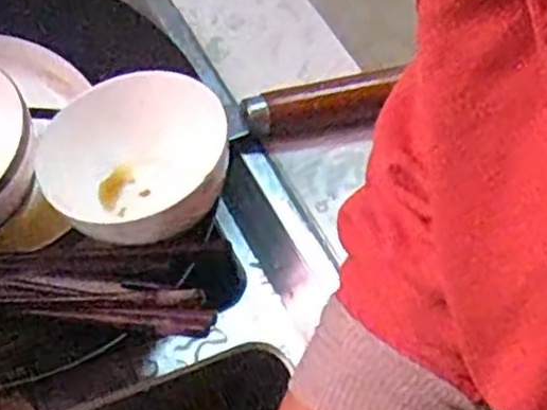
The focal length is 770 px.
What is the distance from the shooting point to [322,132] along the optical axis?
21.37 inches

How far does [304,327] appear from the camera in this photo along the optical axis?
57.1 centimetres

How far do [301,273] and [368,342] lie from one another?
0.202 m

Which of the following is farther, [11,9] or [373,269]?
[11,9]

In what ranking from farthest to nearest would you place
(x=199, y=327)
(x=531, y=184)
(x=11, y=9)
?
(x=11, y=9) > (x=199, y=327) > (x=531, y=184)

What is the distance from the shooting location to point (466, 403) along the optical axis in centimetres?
37.2

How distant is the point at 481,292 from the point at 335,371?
0.103 meters

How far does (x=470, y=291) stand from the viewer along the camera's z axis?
305 millimetres

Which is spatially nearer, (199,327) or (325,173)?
(199,327)

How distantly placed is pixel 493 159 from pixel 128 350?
272 mm

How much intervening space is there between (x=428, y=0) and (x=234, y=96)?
33.2 cm

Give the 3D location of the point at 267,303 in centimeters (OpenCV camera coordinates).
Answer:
(-0.5, 7.1, 55.8)

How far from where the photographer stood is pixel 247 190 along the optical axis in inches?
21.26

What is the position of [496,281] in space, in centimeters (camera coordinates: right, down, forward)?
(7.8, 2.7, 29.0)

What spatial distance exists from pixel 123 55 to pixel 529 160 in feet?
1.121

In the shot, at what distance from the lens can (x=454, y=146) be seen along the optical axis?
278 mm

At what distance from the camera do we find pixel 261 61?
22.90 inches

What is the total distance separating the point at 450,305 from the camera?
32.3cm

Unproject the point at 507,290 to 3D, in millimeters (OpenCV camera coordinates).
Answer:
(81, 30, 288)

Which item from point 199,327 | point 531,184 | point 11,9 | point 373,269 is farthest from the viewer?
point 11,9

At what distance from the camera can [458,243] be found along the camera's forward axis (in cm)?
29.8

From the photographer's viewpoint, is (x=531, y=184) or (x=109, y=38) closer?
(x=531, y=184)

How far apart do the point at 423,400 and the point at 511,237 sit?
0.124 m
